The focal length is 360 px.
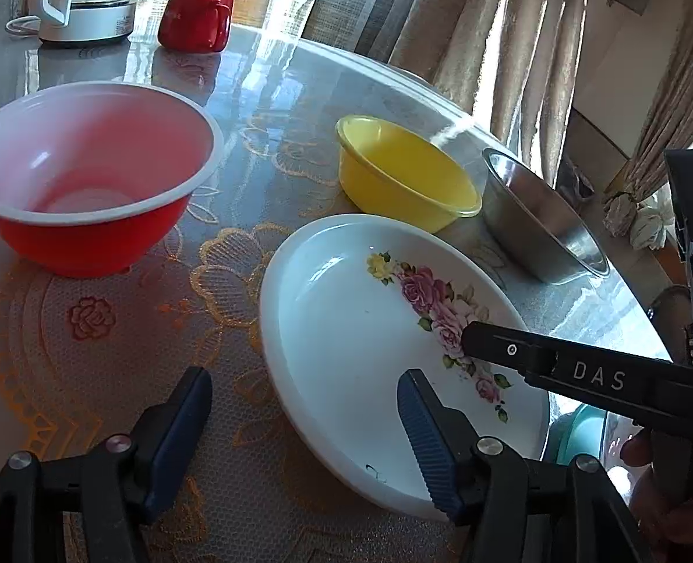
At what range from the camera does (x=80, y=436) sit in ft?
0.283

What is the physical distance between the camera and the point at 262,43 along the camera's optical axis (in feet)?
1.552

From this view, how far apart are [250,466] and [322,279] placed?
0.286 ft

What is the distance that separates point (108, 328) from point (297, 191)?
148 mm

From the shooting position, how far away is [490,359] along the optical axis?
0.166 m

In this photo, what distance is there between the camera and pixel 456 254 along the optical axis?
20.4 centimetres

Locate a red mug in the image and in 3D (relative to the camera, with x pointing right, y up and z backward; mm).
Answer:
(198, 17), at (-157, 302, -297)

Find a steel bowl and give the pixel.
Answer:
(545, 227)

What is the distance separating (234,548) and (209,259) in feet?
0.413

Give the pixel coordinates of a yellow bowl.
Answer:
(402, 176)

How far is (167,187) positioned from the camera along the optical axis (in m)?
0.148

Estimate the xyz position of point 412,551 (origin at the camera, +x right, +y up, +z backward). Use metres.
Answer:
(0.030, -0.106, -0.111)

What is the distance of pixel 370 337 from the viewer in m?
0.167

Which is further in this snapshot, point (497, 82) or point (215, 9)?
point (497, 82)

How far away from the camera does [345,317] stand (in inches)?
6.47

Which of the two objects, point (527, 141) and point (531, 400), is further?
point (527, 141)

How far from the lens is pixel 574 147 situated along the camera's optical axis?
1.898 meters

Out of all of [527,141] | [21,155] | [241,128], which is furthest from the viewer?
[527,141]

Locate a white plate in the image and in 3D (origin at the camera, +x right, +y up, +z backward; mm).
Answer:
[354, 337], at (4, -25, -162)

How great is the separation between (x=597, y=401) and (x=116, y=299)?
0.183 meters

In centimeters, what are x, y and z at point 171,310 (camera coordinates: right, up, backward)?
(-7.2, -1.2, -13.4)

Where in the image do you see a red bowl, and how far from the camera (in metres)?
(86,176), 0.145 metres
